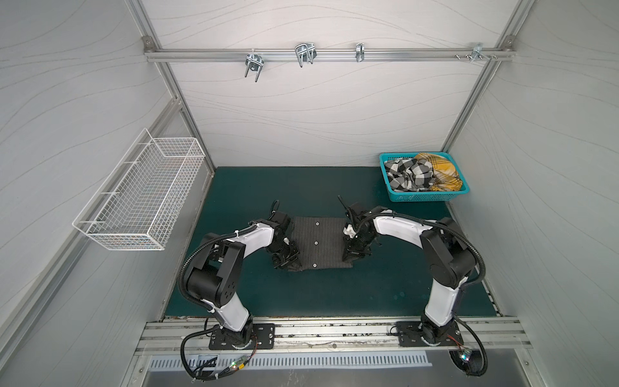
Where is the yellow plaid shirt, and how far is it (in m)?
(446, 178), 1.055 m
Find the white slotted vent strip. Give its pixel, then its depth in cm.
(170, 363), 70.7 cm
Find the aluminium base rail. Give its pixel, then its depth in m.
(155, 336), 0.763 m
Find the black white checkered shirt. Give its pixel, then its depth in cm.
(404, 173), 112.0 cm
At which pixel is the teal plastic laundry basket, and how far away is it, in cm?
(439, 196), 105.9 cm
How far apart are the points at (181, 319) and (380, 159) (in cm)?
102.6
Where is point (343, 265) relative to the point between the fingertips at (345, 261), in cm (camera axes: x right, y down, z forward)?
-1.0, 0.7, -2.8
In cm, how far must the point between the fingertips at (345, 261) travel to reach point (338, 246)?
6.1
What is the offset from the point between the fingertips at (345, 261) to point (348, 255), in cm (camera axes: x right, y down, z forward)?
0.0, -4.4, -8.2
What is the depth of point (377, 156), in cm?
119.5
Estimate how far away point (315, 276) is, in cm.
88.7
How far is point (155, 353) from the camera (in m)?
0.727
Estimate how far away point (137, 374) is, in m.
0.690
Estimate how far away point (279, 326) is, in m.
0.782
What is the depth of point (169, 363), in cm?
70.7
